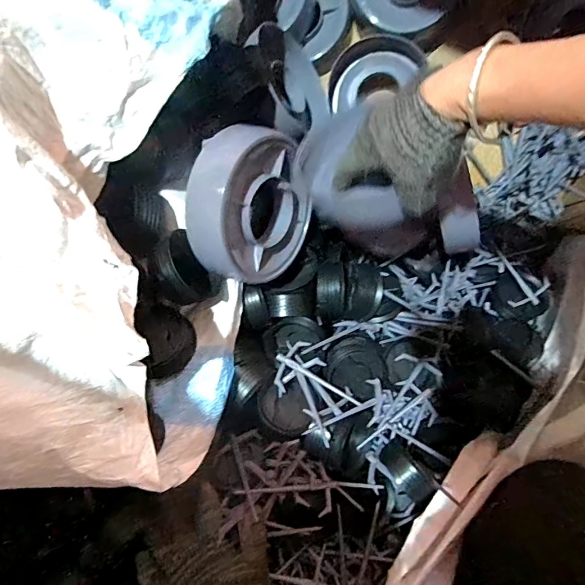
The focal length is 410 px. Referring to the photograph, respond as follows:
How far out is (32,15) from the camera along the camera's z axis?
0.341m

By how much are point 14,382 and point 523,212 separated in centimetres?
64.3

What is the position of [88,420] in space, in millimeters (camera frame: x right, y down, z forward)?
(-155, 99, 318)

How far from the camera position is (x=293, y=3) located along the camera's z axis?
626mm

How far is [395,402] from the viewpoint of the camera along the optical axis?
0.503 m

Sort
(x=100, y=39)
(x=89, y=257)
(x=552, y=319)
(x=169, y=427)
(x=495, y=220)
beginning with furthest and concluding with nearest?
(x=495, y=220) > (x=552, y=319) > (x=169, y=427) > (x=100, y=39) > (x=89, y=257)

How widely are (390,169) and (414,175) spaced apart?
0.072 ft

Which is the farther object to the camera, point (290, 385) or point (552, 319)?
point (552, 319)

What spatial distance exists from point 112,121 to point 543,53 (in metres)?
0.340

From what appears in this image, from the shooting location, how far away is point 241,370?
470mm

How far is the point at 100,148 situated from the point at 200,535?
0.408 m

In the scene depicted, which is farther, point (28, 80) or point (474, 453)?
point (474, 453)

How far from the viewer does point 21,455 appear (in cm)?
30.6

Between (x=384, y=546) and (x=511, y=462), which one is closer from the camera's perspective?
(x=511, y=462)

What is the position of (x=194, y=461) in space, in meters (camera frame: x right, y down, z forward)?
(-0.093, 0.165, 0.394)

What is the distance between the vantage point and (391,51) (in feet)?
2.012

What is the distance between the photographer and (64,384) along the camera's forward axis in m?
0.319

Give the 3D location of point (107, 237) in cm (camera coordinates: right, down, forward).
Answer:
(-14.8, -4.2, 34.0)

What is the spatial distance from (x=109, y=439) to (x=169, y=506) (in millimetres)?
181

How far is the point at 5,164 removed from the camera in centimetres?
30.8

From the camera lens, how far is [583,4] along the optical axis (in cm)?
52.7

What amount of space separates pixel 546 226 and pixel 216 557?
60.5cm

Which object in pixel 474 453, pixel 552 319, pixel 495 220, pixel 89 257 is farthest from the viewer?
pixel 495 220
